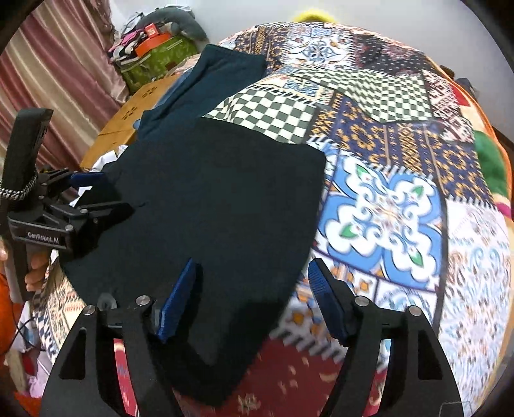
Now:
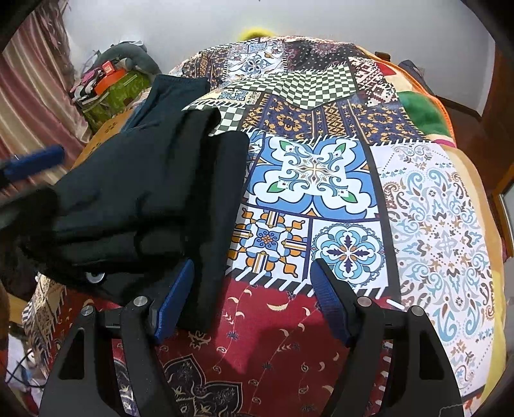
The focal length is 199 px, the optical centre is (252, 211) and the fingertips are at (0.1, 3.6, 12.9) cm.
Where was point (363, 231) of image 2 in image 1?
[420, 303]
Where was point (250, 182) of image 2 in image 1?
[322, 218]
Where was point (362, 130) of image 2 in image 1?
[438, 171]
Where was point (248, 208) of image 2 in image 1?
[318, 256]
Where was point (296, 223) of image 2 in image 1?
[364, 283]
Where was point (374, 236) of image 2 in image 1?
[427, 310]
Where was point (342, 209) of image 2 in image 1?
[408, 272]
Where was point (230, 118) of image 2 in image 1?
[297, 116]
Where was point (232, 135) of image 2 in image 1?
[309, 152]
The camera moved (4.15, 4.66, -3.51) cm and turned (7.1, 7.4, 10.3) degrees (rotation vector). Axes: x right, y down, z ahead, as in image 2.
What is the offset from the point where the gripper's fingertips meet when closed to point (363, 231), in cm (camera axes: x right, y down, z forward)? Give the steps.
In image 1: (420, 303)
Lens distortion: too large to triangulate
Depth ≈ 14.7 cm
Right of the camera ≈ 9.3 cm
Down from the camera ≈ 1.7 cm
From the fingertips = (right, down, depth) − fingertips = (9.3, 1.7, 14.7) − (0.1, 3.6, 12.9) = (9.2, -1.9, 1.8) cm
Between the fingers? no
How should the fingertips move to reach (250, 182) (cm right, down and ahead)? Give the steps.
In image 1: (322, 218)
Lens distortion: small
With the camera's turn undone = (322, 218) rotated by (-7.1, -7.4, -10.3) degrees = (297, 232)
Shift in y = 232 − 182 = 50 px
Pixels from centre = 232 − 211 = 21 px
Depth = (focal length × move down − pixels from centre × move ahead) / shift = (199 × 4.66 − 21 × (-3.51)) / 50 = (927.34 − (-73.71)) / 50 = 1001.05 / 50 = 20.0 cm
Right of the camera = (x − centre x) × depth / focal length = (250 − 252) × 20.0 / 199 = -0.2 cm
Down from the camera = (y − centre y) × depth / focal length = (182 − 211) × 20.0 / 199 = -2.9 cm
From the fingertips = (right, down, depth) − fingertips = (-0.2, -2.9, 20.0) − (0.1, 3.6, 12.9) = (-0.3, -6.5, 7.1) cm
Between the fingers? no
